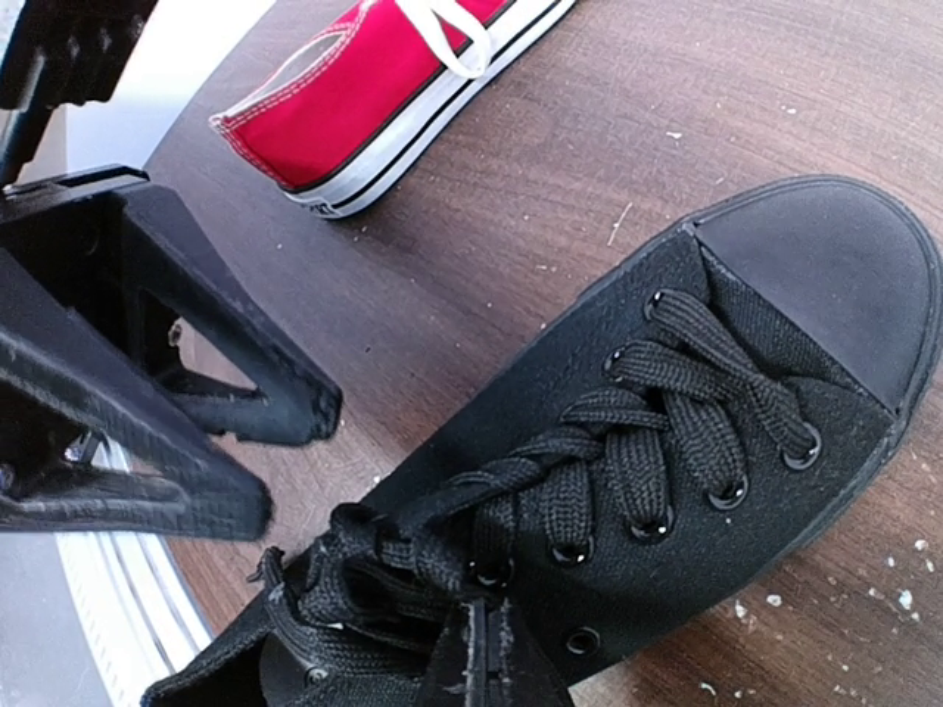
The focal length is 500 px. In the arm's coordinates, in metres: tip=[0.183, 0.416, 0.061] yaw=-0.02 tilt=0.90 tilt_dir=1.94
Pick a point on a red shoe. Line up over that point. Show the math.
Red shoe: pixel (361, 99)
Where the gripper would land: (560, 595)
Gap right in the image ≈ -0.054 m
Gap up in the image ≈ 0.183 m
Image right, in the arm's axes = (cos(yaw), sin(yaw)) = (cos(-0.02), sin(-0.02)) = (1.000, -0.020)
Image up, in the arm's axes = (-sin(yaw), cos(yaw)) = (0.020, 1.000)
Move = gap right * image right + gap up * image up = -0.054 * (1.000, -0.020) + 0.183 * (0.020, 1.000) = (-0.050, 0.184) m
Goal = tip + move = (0.183, 0.416) + (-0.050, 0.184) = (0.133, 0.600) m
Length of the move = sqrt((-0.050)^2 + 0.184^2) = 0.191 m
Already lined up (within 0.02 m)? 0.191 >= 0.02, so no
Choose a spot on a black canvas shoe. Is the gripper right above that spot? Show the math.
Black canvas shoe: pixel (696, 420)
Where the gripper would land: (560, 595)
Gap right in the image ≈ 0.044 m
Gap up in the image ≈ 0.036 m
Image right, in the arm's axes = (cos(yaw), sin(yaw)) = (cos(-0.02), sin(-0.02)) = (1.000, -0.020)
Image up, in the arm's axes = (-sin(yaw), cos(yaw)) = (0.020, 1.000)
Move = gap right * image right + gap up * image up = 0.044 * (1.000, -0.020) + 0.036 * (0.020, 1.000) = (0.045, 0.035) m
Goal = tip + move = (0.183, 0.416) + (0.045, 0.035) = (0.228, 0.451) m
Length of the move = sqrt(0.045^2 + 0.035^2) = 0.057 m
Lined up (within 0.02 m)? 0.057 >= 0.02, so no
